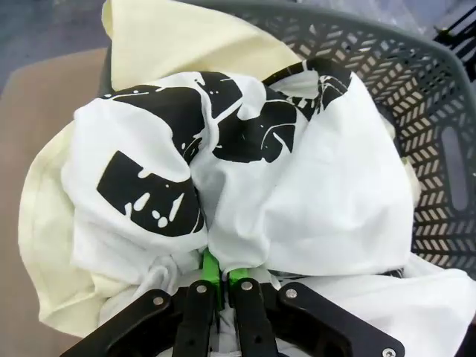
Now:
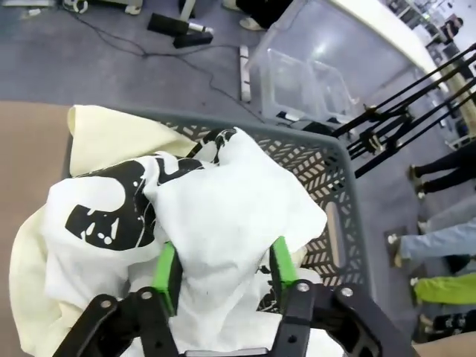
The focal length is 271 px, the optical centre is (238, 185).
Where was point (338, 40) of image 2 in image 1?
out of view
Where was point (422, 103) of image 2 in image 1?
out of view
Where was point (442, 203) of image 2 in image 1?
out of view
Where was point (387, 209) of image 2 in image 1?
out of view
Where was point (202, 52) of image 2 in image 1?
out of view
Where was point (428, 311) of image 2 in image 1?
out of view
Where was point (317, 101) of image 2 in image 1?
hidden
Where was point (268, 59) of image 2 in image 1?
out of view
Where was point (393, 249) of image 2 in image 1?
out of view
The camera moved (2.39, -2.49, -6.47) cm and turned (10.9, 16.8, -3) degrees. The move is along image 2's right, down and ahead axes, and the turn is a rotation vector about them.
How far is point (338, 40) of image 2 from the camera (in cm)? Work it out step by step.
In image 1: out of view, so can't triangulate
Depth ≈ 165.2 cm
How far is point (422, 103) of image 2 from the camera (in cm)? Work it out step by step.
In image 1: out of view, so can't triangulate
Depth ≈ 313.3 cm
